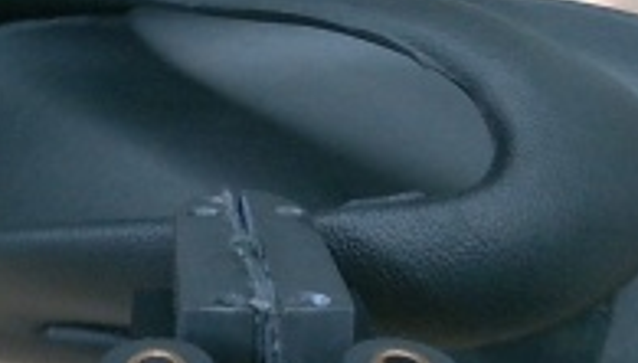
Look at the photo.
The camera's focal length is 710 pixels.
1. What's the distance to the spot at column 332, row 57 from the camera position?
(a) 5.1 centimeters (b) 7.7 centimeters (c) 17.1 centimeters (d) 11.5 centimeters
c
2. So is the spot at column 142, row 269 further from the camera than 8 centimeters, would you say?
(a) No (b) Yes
b
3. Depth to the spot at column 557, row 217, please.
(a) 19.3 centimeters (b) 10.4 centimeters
b
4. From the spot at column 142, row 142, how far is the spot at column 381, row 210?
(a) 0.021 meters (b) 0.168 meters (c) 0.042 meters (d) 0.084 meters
d
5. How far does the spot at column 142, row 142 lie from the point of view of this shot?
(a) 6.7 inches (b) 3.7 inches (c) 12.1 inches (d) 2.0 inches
a
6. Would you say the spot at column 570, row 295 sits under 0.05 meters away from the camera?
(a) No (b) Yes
a
